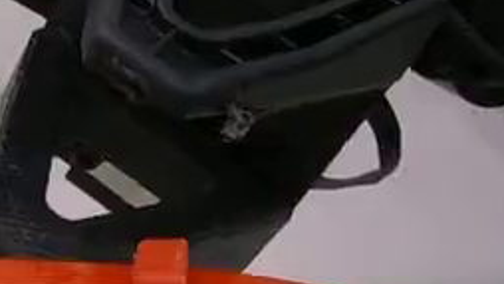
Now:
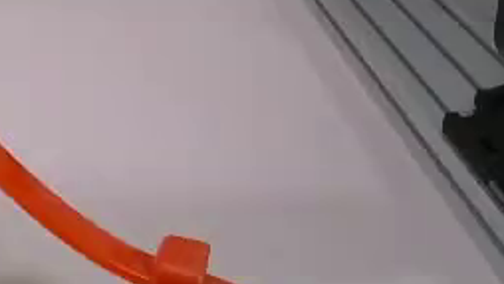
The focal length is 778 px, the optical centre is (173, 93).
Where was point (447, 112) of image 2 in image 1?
out of view
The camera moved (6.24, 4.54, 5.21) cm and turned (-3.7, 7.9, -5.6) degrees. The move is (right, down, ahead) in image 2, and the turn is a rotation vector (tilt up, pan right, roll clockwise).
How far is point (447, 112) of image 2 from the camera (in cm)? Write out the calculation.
In image 1: out of view, so can't triangulate
Depth by eye ≈ 57.0 cm
